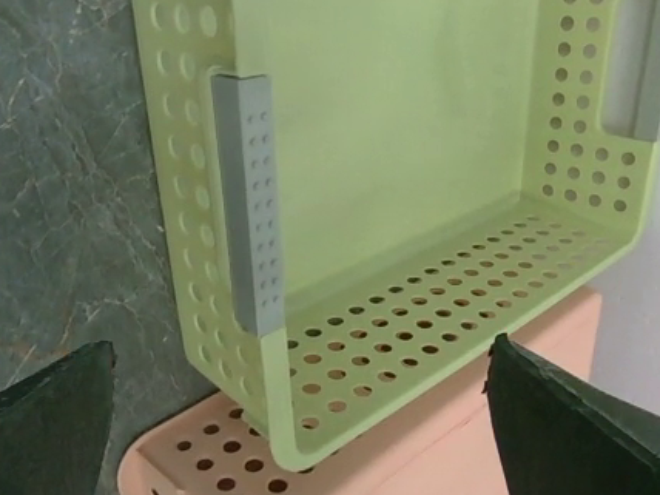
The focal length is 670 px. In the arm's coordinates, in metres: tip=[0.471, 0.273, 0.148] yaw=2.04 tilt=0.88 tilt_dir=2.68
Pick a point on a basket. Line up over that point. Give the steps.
Basket: at (407, 161)
Going straight down, the gripper lands at: (44, 220)
Offset right in the picture ~ 0.197 m
Offset up in the picture ~ -0.009 m, after correcting for the viewing angle (in raw pixels, the point is above the landing spot)
Picture right, in the arm's axes = (cos(yaw), sin(yaw)) = (cos(2.04), sin(2.04)) = (-0.452, 0.892)
Picture up, in the arm's axes = (-sin(yaw), cos(yaw)) = (-0.892, -0.452)
Move = offset right * picture right + offset up * picture up = 0.197 * (-0.452, 0.892) + (-0.009) * (-0.892, -0.452) = (-0.081, 0.180) m
Goal = tip + move = (0.471, 0.273) + (-0.081, 0.180) = (0.390, 0.453) m
Length of the move = sqrt((-0.081)**2 + 0.180**2) = 0.197 m
Already lined up (within 0.02 m)? 0.197 >= 0.02, so no
